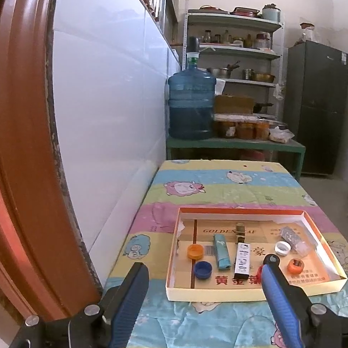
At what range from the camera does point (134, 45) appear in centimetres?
49.1

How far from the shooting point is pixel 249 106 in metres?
1.23

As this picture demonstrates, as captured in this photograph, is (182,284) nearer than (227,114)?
Yes

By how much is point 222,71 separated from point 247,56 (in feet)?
1.35

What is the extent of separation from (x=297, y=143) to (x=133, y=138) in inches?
42.24

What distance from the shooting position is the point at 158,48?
814 mm

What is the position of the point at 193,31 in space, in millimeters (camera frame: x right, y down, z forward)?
(151, -1608, 2078)

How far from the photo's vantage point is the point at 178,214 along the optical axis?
451 millimetres

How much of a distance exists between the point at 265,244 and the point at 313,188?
5.915 ft

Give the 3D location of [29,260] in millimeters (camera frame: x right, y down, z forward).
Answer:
(-155, 80, 178)

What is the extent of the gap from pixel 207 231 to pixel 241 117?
0.92m

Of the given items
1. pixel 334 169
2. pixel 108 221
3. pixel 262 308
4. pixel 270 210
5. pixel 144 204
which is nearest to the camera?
pixel 262 308

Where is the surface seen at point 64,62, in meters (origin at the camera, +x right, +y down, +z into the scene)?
(-0.134, -0.138, 0.216)

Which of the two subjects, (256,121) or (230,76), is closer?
(256,121)

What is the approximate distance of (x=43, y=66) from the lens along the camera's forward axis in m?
0.18

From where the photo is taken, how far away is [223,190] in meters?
0.63

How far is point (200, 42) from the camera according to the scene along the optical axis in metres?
2.06

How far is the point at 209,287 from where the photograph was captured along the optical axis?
0.31 m

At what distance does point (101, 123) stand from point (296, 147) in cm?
111.9

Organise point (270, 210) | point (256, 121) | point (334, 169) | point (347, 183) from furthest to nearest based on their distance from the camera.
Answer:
point (334, 169) > point (347, 183) > point (256, 121) > point (270, 210)

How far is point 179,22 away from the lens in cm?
203.7

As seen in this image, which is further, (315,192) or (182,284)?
(315,192)

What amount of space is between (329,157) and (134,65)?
230.6cm
